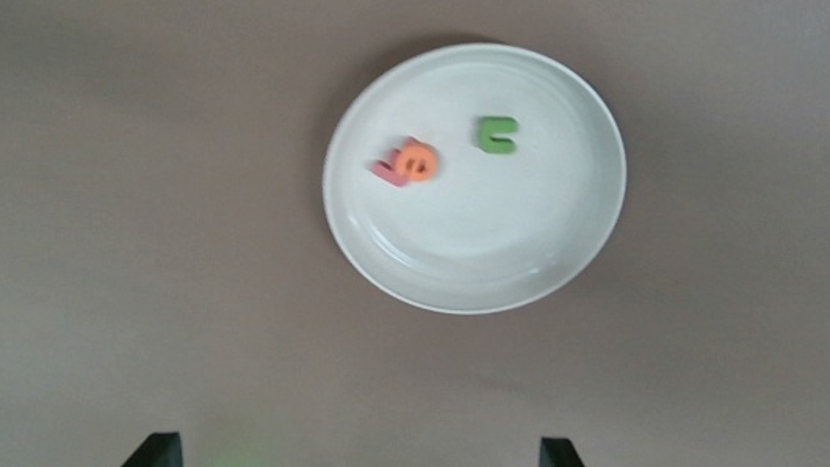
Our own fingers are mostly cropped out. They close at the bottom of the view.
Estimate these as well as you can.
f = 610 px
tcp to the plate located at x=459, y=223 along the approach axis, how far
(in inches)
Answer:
~11.0 inches
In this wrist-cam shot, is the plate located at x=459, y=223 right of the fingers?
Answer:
yes
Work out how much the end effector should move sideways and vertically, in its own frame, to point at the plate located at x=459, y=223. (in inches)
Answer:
right 2.0 inches and up 1.3 inches
